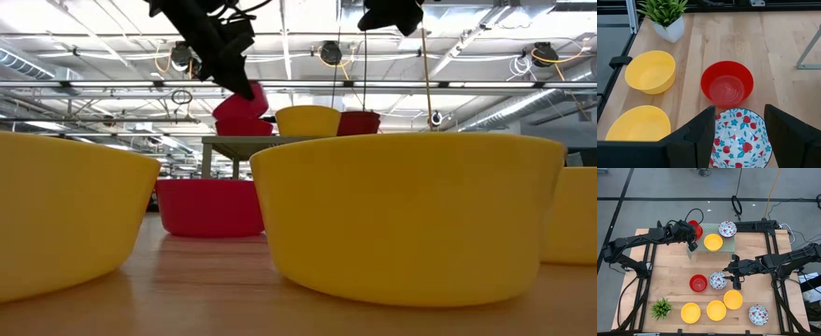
viewer distance to the floral bowl at (x=740, y=139) (centimetres): 30.1
pixel (x=711, y=79) distance from lens (centimetres): 38.1
point-to-point distance the floral bowl at (x=740, y=139)–pixel (x=666, y=137) (centimetres): 26.7
